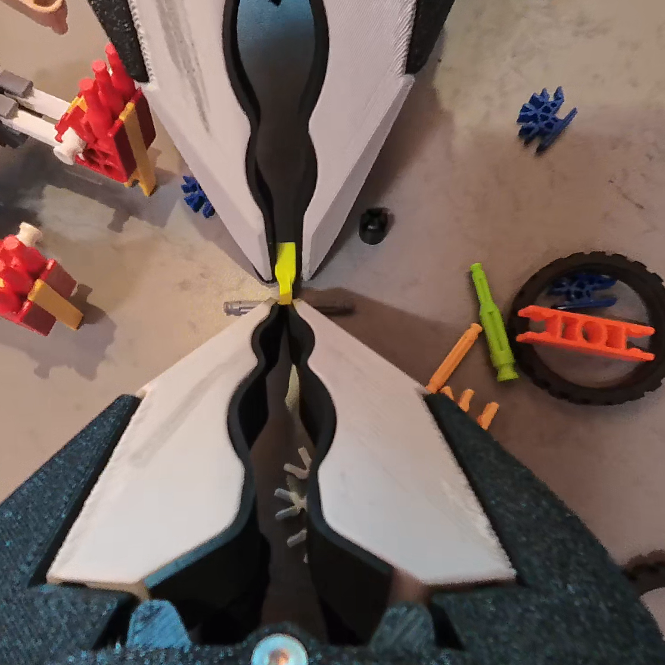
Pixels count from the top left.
(1) please estimate depth for the spot at pixel (167, 190)
Measure in inches.
Solution: 6.6in
(2) please estimate depth for the spot at pixel (131, 558)
Measure in inches.
Solution: 2.4in
(3) please estimate depth for the spot at pixel (43, 19)
Measure in inches.
Solution: 4.4in
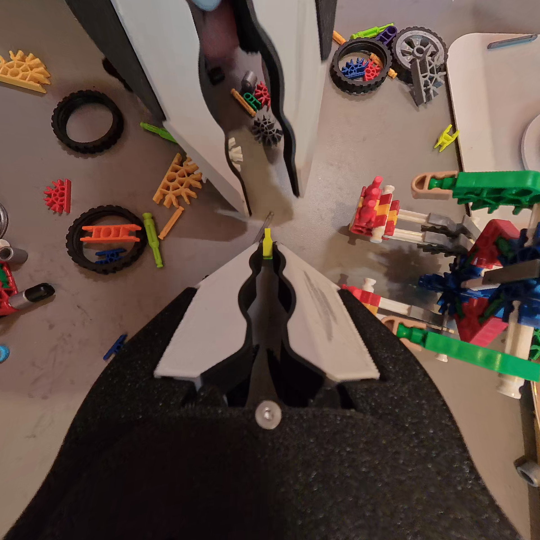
(4) please estimate depth for the spot at pixel (173, 39)
Measure in inches.
Solution: 3.3in
(5) please estimate depth for the spot at pixel (519, 524)
Measure in inches.
Solution: 5.3in
(6) please estimate depth for the spot at pixel (341, 270)
Measure in inches.
Solution: 6.1in
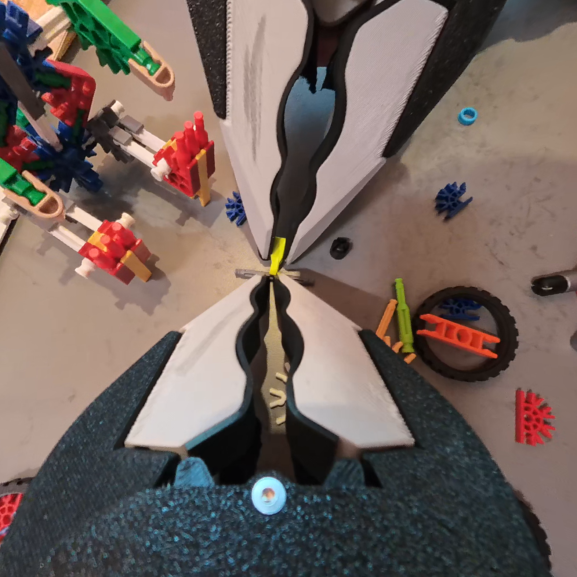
(7) please estimate depth for the spot at pixel (556, 536)
Measure in inches.
Solution: 4.9in
(8) please estimate depth for the spot at pixel (283, 360)
Measure in inches.
Solution: 5.7in
(9) please estimate depth for the spot at pixel (269, 449)
Measure in inches.
Solution: 5.2in
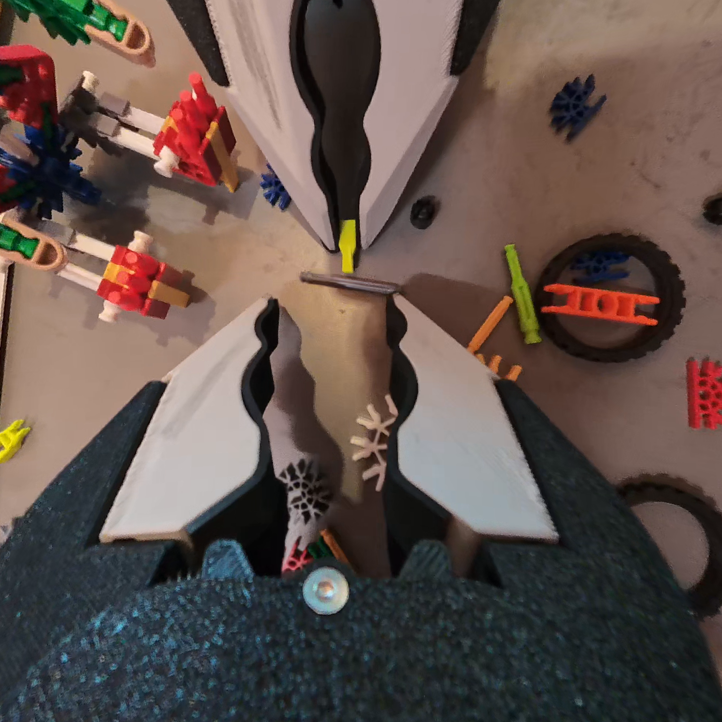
(10) please estimate depth for the spot at pixel (616, 288)
Measure in inches.
Solution: 5.8in
(11) please estimate depth for the spot at pixel (367, 171)
Measure in inches.
Solution: 4.8in
(12) please estimate depth for the spot at pixel (259, 293)
Measure in inches.
Solution: 6.2in
